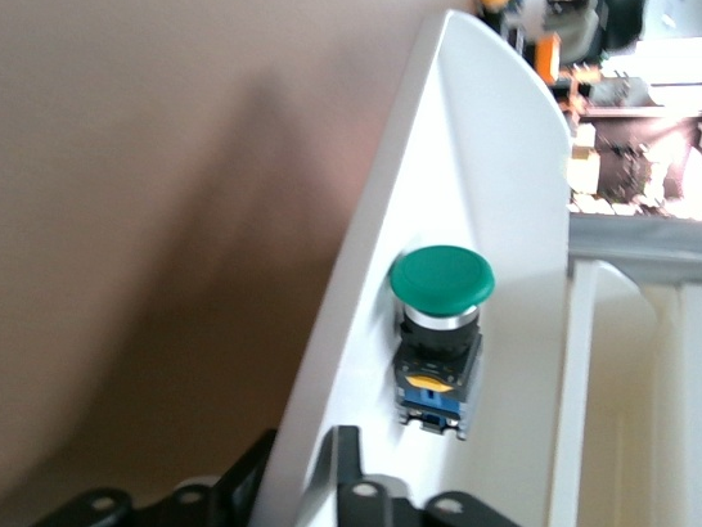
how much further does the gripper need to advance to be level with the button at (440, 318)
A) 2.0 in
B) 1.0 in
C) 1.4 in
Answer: C
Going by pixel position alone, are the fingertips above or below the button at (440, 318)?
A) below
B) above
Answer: A
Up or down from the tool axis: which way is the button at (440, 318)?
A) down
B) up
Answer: B
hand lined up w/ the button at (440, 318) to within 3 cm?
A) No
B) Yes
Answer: A
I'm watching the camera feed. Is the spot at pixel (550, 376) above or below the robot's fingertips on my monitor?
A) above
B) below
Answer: A
